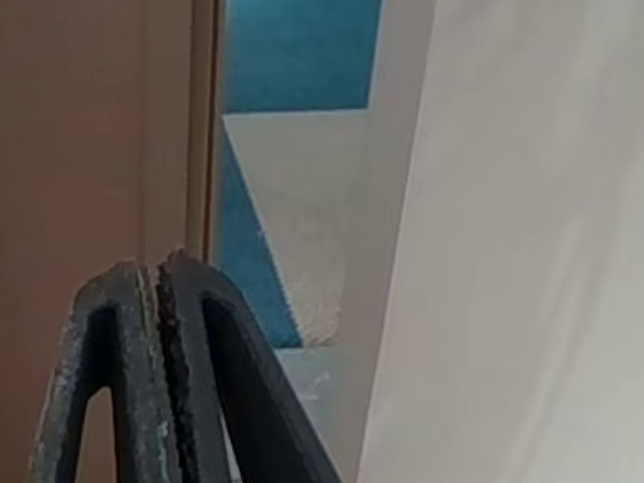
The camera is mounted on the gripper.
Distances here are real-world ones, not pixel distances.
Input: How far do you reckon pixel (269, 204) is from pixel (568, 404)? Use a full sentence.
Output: The direct distance between pixel (269, 204) and pixel (568, 404) works out to 107.4 centimetres.
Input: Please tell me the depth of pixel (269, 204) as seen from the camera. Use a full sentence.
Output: From the viewpoint of this photo, pixel (269, 204) is 177.2 centimetres away.
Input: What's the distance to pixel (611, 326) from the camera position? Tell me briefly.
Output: In camera coordinates, pixel (611, 326) has a depth of 72.1 centimetres.
